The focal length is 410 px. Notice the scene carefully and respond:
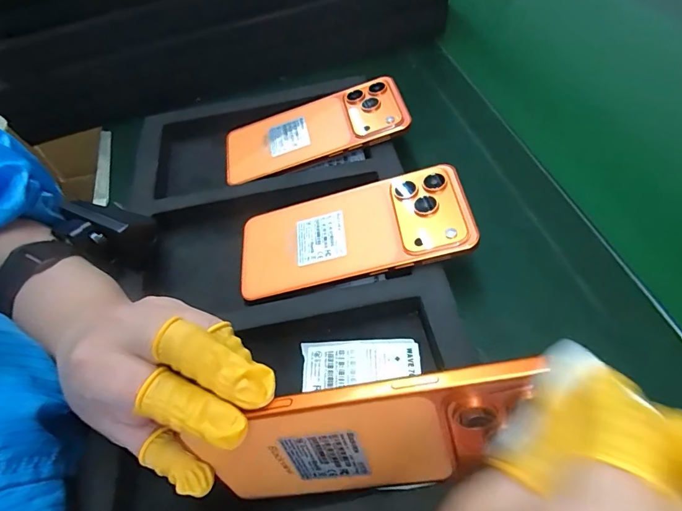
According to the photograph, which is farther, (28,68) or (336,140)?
(28,68)

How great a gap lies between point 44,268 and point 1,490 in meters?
0.125

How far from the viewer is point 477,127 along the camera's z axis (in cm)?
39.6

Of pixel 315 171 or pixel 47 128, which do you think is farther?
pixel 47 128

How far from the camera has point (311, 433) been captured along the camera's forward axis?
17.5 centimetres

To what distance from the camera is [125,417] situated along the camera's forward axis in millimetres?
193

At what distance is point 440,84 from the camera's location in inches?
17.25

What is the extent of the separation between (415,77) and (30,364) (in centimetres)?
41.8

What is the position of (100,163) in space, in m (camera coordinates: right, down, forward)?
(-0.246, -0.094, 0.423)

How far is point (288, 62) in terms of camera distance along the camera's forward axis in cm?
45.1

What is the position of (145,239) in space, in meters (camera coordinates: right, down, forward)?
(-0.135, -0.011, 0.287)

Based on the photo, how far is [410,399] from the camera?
159 mm

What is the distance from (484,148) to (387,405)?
293 millimetres

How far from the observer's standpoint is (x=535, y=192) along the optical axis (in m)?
0.336

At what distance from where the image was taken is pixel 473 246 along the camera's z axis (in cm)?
26.0

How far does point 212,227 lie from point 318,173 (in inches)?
3.76

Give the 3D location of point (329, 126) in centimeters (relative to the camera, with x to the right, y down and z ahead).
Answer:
(-1.0, -11.3, 36.1)

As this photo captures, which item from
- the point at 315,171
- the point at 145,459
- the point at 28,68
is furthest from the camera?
the point at 28,68

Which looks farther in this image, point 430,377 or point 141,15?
point 141,15

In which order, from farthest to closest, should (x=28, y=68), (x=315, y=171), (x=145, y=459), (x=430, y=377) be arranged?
(x=28, y=68), (x=315, y=171), (x=145, y=459), (x=430, y=377)

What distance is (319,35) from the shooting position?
1.432 ft

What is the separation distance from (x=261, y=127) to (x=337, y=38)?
14.5 centimetres

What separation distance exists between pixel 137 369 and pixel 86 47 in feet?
1.268
